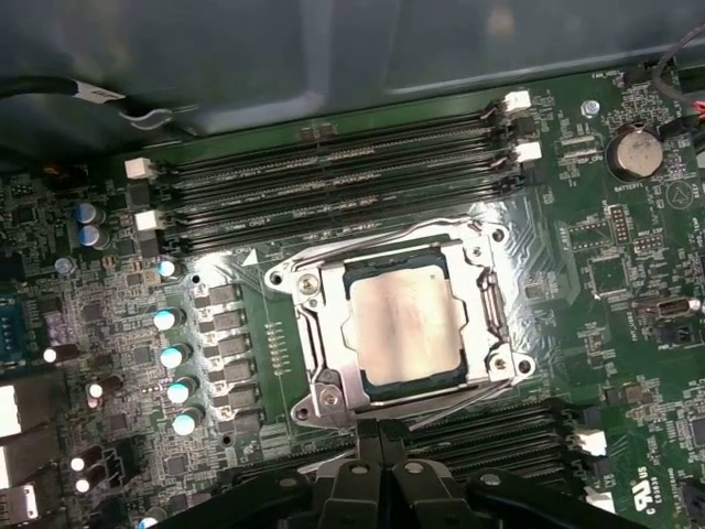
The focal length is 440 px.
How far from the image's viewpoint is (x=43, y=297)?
0.173 meters

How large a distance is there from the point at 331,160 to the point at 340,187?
12 mm

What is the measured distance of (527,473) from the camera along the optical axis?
0.178 m

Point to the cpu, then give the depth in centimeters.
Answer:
(405, 322), 17.3 centimeters

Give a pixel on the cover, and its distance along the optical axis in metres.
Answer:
(331, 349), 0.173 metres

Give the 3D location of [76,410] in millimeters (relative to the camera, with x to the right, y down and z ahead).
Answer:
(-109, 56, 172)

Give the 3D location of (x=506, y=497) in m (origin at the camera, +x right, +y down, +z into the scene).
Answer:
(0.036, 0.053, 0.101)

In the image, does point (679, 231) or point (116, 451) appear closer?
point (116, 451)

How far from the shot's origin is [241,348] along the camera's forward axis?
170 mm

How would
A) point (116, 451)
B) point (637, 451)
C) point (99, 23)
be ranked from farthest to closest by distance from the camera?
point (637, 451) → point (116, 451) → point (99, 23)

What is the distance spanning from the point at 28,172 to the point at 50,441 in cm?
10.7

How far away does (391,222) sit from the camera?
7.11 inches

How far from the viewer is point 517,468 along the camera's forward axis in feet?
0.585

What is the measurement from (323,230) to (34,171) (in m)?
0.119

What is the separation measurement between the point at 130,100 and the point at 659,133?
0.215 meters

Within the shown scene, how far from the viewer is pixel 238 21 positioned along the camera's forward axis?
0.388ft

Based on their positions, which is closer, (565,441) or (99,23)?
(99,23)

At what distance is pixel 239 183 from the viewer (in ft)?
0.578

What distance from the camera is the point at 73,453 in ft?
0.562
